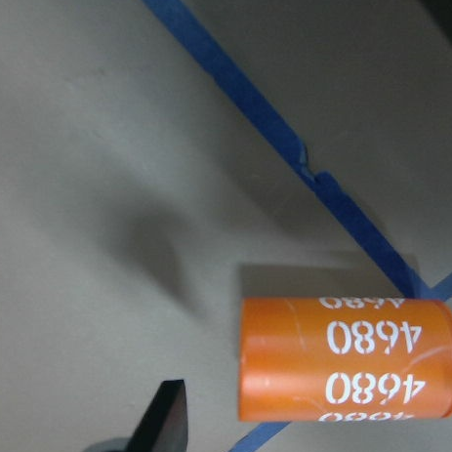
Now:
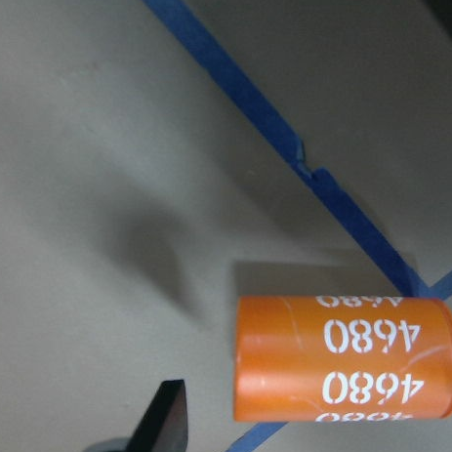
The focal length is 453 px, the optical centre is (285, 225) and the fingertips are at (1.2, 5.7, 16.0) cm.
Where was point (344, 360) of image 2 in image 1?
[346, 361]
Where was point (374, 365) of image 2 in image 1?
[376, 366]
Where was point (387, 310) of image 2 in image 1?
[388, 312]
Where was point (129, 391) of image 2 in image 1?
[134, 392]
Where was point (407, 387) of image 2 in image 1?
[409, 387]
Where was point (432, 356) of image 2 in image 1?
[434, 357]
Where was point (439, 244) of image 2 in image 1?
[440, 247]
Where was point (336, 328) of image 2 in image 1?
[339, 329]
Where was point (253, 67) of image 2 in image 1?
[257, 73]
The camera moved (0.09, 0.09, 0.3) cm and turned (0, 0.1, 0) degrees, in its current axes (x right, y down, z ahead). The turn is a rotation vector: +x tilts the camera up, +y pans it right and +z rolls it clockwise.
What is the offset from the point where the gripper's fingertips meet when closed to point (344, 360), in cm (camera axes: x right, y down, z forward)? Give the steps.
Same point in image 1: (346, 361)
Lens distortion: small
Without the rotation = (346, 361) rotated by (0, -0.1, 0) degrees = (345, 361)
Shift in x = 345 - 344 = 1 px, too small to triangulate
Depth by eye: about 15.5 cm
Right of the camera = (x - centre x) * depth / focal length = (344 - 285) * 15.5 / 453 = 2.0 cm
Down from the camera = (y - centre y) * depth / focal length = (360 - 225) * 15.5 / 453 = 4.6 cm
From the fingertips = (right, down, depth) - fingertips = (2.0, 4.6, 15.5) - (1.2, 5.7, 16.0) = (0.8, -1.1, -0.5) cm
Between the fingers? maybe
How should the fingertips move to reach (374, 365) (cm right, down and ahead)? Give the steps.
Same point in image 1: (376, 366)
Lens distortion: small
Without the rotation = (376, 366) rotated by (0, -0.1, 0) degrees = (375, 366)
Shift in x = 375 - 374 = 1 px, too small to triangulate
Depth by eye: about 15.5 cm
Right of the camera = (x - centre x) * depth / focal length = (374 - 285) * 15.5 / 453 = 3.0 cm
Down from the camera = (y - centre y) * depth / focal length = (365 - 225) * 15.5 / 453 = 4.8 cm
From the fingertips = (right, down, depth) - fingertips = (3.0, 4.8, 15.5) - (1.2, 5.7, 16.0) = (1.8, -0.9, -0.5) cm
Between the fingers? yes
